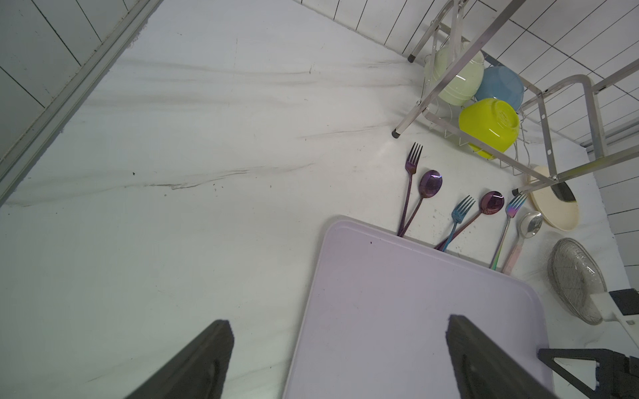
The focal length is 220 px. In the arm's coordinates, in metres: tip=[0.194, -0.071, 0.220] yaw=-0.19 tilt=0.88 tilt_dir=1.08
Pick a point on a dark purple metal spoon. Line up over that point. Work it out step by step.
Dark purple metal spoon: at (431, 179)
Going straight down, the gripper lands at: (267, 300)
Gap right in the picture ~ 0.268 m
Gap up in the picture ~ 0.184 m
Picture right, in the arm's axes = (cos(yaw), sin(yaw)) = (cos(-0.19), sin(-0.19)) = (0.982, -0.189)
Picture up, in the arm's axes = (-sin(yaw), cos(yaw)) = (0.189, 0.982)
Move = gap right * picture right + gap up * picture up = 0.268 * (0.982, -0.189) + 0.184 * (0.189, 0.982) = (0.298, 0.130) m
Goal = tip + move = (0.194, -0.071) + (0.298, 0.130) = (0.492, 0.059) m
Distance to move = sqrt(0.298**2 + 0.130**2) = 0.325 m
Lined up to begin with (within 0.02 m)? 0.325 >= 0.02, so no
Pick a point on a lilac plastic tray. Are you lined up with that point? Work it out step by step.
Lilac plastic tray: at (389, 288)
Going straight down, the gripper lands at: (267, 300)
Gap right in the picture ~ 0.176 m
Gap up in the picture ~ 0.012 m
Picture right, in the arm's axes = (cos(yaw), sin(yaw)) = (cos(-0.19), sin(-0.19)) = (0.982, -0.189)
Picture up, in the arm's axes = (-sin(yaw), cos(yaw)) = (0.189, 0.982)
Move = gap right * picture right + gap up * picture up = 0.176 * (0.982, -0.189) + 0.012 * (0.189, 0.982) = (0.175, -0.021) m
Goal = tip + move = (0.194, -0.071) + (0.175, -0.021) = (0.369, -0.092) m
Distance to move = sqrt(0.175**2 + (-0.021)**2) = 0.176 m
Lined up (within 0.02 m)? 0.176 >= 0.02, so no
